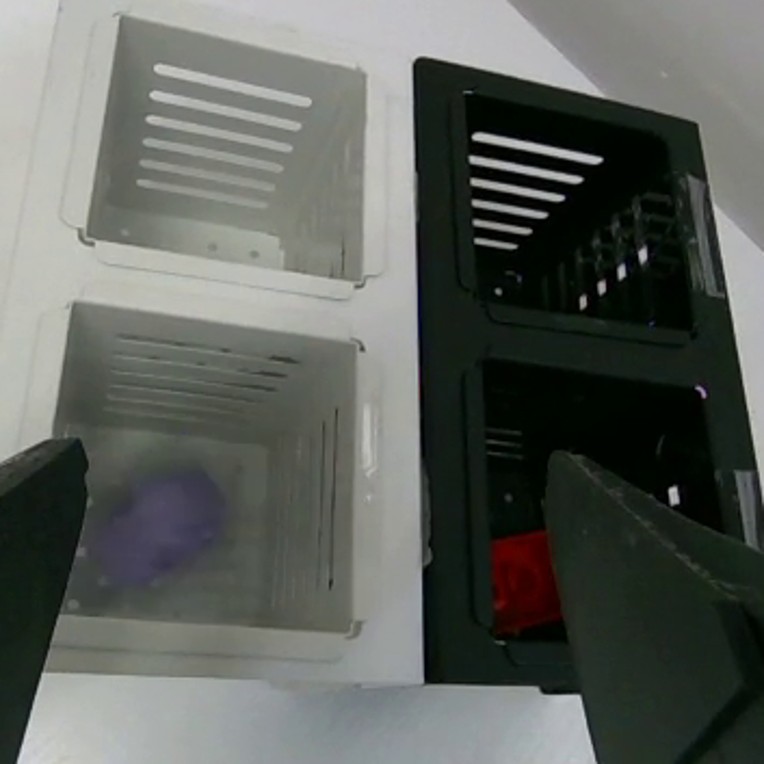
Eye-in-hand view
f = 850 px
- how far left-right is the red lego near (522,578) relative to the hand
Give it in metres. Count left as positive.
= -0.068
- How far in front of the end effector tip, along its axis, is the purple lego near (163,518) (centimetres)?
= 7.2
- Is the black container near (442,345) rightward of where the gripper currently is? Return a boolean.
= True
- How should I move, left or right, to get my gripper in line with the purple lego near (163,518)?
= left
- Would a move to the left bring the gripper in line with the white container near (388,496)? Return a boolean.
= False
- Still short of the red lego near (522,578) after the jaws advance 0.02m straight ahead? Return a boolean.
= True
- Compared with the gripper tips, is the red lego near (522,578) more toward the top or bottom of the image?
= Bottom
